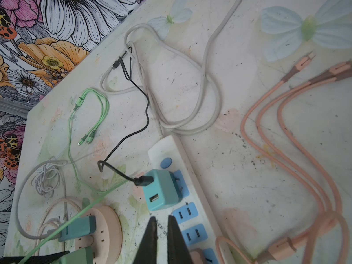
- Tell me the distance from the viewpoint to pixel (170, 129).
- 25.6 cm
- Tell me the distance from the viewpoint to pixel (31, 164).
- 50.2 cm
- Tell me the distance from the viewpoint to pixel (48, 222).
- 36.2 cm
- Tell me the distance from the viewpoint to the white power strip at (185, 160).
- 21.3 cm
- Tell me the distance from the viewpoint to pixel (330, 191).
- 16.1 cm
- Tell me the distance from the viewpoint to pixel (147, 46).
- 34.3 cm
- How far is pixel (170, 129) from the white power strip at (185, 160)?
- 6.4 cm
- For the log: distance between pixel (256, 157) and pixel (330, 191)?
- 6.8 cm
